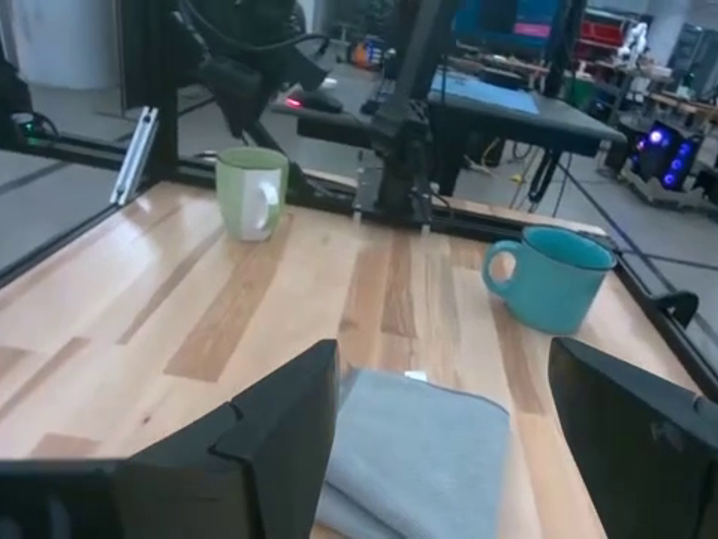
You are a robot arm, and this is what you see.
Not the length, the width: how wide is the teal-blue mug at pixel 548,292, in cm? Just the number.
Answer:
13.0
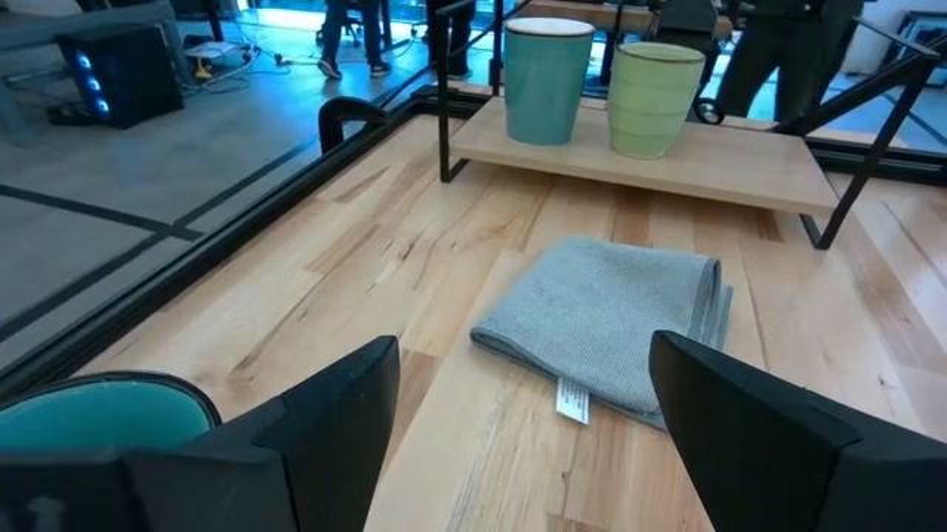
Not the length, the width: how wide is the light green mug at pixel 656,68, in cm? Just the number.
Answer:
8.0
